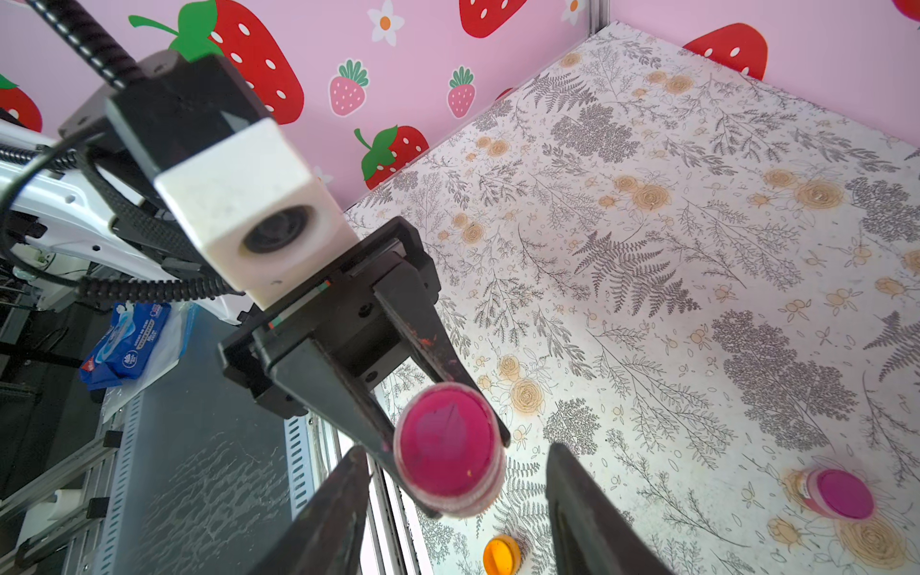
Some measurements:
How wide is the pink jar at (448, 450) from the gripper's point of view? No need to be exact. 3 centimetres.
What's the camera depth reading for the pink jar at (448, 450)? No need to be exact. 9 centimetres.
